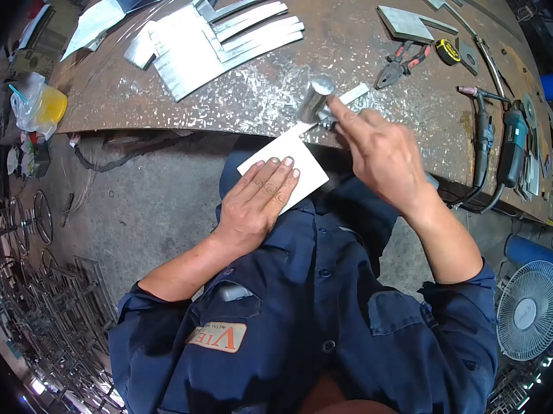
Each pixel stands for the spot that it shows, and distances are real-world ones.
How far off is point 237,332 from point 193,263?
0.513 feet

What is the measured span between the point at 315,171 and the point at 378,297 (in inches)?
7.69

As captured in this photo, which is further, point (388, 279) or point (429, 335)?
point (388, 279)

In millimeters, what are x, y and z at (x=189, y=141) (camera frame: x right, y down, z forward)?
(-434, -324, 954)

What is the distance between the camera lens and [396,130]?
18.6 centimetres

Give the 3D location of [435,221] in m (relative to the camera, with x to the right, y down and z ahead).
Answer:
(0.191, 0.018, 0.204)

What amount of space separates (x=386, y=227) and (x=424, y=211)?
12.71 inches

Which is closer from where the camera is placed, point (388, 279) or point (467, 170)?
point (467, 170)

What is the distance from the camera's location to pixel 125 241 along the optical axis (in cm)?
108.2

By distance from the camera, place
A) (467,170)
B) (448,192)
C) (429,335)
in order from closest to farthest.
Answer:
(429,335), (467,170), (448,192)

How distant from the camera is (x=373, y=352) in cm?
15.5

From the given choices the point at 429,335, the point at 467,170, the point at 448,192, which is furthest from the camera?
the point at 448,192

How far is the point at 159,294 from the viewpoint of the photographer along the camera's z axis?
12.00 inches

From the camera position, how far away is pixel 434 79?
27.3cm

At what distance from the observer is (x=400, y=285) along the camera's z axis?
104.3cm

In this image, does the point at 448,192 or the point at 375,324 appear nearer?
the point at 375,324

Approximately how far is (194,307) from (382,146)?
11.78 inches

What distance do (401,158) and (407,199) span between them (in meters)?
0.050

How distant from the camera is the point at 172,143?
3.117ft

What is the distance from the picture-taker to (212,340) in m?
0.193

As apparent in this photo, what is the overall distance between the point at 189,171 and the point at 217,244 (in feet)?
2.589

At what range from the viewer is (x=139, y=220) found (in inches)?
41.19

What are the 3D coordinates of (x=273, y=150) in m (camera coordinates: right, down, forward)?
(-0.005, -0.081, 0.299)
